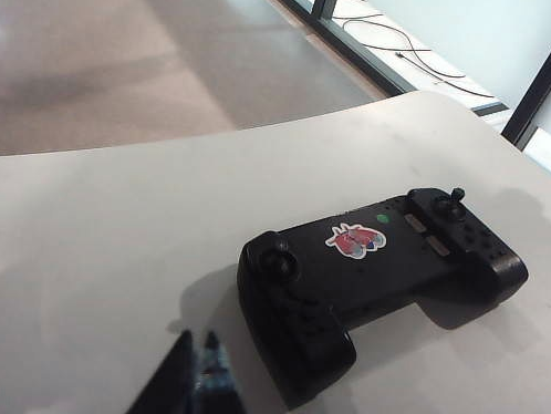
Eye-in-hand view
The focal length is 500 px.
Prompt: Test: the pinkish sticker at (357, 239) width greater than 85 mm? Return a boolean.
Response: False

